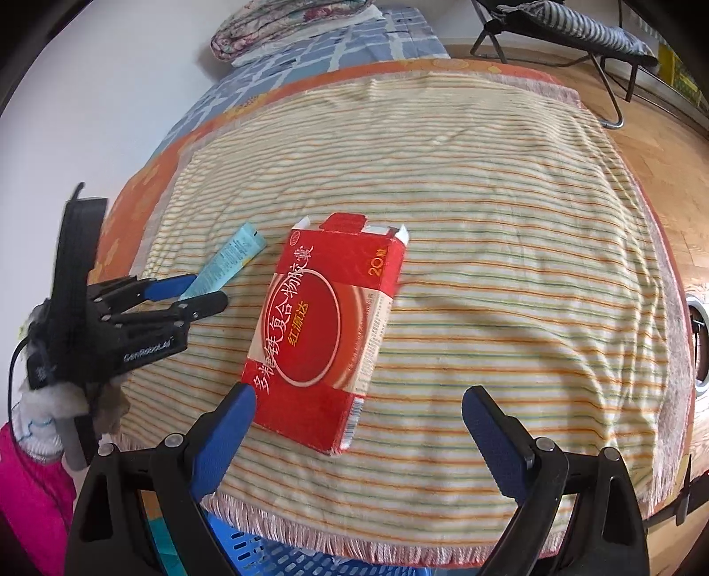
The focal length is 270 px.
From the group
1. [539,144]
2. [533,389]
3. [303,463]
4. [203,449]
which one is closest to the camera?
[203,449]

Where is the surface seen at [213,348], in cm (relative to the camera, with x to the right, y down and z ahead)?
(-11.8, 3.3, 20.2)

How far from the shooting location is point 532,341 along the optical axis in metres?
0.138

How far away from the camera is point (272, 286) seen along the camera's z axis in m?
0.178

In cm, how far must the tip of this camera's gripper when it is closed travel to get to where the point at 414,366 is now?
4.3

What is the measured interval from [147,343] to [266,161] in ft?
0.774

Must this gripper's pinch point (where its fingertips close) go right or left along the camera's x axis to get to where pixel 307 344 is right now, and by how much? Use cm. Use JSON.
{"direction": "left", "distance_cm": 3.0}

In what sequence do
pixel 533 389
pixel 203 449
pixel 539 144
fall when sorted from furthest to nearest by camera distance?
pixel 539 144
pixel 533 389
pixel 203 449

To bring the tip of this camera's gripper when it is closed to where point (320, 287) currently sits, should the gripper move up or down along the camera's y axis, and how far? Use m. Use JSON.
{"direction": "up", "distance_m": 0.049}

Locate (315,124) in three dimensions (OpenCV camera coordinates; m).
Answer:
(-0.049, -0.219, 0.269)

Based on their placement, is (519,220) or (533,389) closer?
(533,389)

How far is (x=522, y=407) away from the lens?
0.428 feet

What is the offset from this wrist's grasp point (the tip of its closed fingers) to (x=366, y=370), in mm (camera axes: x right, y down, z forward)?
(5, -1, 24)

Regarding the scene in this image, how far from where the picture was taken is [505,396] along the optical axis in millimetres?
135

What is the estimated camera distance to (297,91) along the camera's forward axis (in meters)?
0.359

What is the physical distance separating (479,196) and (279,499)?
265 millimetres

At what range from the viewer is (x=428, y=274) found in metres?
0.173

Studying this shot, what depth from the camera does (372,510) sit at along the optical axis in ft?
0.440

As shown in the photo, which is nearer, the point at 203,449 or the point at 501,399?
the point at 203,449

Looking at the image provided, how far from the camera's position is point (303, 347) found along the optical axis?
0.158 m

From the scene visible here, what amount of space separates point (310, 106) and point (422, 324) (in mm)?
325

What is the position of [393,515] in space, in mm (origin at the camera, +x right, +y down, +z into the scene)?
(22, 126, 130)

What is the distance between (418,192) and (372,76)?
245mm

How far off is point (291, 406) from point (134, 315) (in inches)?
4.81

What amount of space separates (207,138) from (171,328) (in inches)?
15.50

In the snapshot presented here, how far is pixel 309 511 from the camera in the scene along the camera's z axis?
14.2 cm

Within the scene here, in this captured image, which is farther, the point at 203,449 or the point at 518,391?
the point at 518,391
